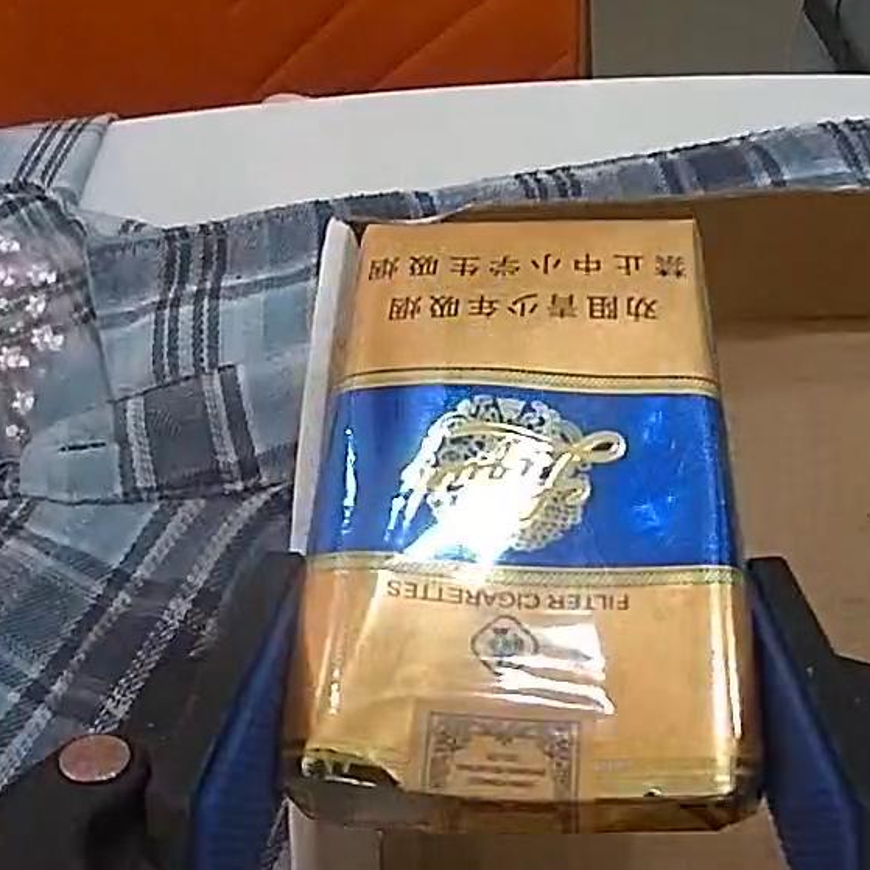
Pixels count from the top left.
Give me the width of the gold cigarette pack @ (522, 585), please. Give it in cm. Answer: 4.9
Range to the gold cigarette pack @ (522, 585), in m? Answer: 0.103
